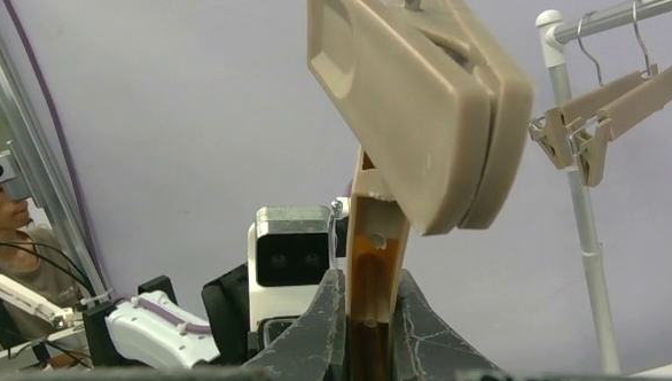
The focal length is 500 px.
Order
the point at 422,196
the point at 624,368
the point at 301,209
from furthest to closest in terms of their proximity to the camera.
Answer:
the point at 624,368, the point at 301,209, the point at 422,196

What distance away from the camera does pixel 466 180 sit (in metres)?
0.068

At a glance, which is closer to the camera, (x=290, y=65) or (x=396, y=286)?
(x=396, y=286)

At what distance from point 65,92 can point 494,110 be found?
81.8cm

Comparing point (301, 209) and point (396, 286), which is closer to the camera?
point (396, 286)

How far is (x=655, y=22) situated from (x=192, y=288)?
810 mm

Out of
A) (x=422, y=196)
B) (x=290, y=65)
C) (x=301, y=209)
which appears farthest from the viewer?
(x=290, y=65)

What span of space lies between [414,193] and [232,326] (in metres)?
0.286

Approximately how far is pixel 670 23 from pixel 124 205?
858 millimetres

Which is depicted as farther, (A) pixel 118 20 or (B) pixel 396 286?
(A) pixel 118 20

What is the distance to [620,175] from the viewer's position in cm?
74.2

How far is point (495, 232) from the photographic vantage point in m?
0.766

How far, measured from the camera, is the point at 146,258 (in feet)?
2.624

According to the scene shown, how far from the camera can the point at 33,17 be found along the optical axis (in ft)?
2.447

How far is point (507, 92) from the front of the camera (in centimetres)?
6.6

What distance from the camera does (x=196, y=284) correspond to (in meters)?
0.805

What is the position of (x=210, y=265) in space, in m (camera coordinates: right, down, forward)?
(-0.197, 0.120, 0.797)

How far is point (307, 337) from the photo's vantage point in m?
0.091

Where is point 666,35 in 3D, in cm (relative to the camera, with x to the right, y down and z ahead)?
(48.6, -22.9, 69.9)

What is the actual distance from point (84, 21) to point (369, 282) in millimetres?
775

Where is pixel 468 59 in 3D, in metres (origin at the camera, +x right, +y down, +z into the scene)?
(0.021, -0.020, 0.077)

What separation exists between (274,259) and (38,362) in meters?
0.733

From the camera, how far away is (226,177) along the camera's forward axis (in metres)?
0.770
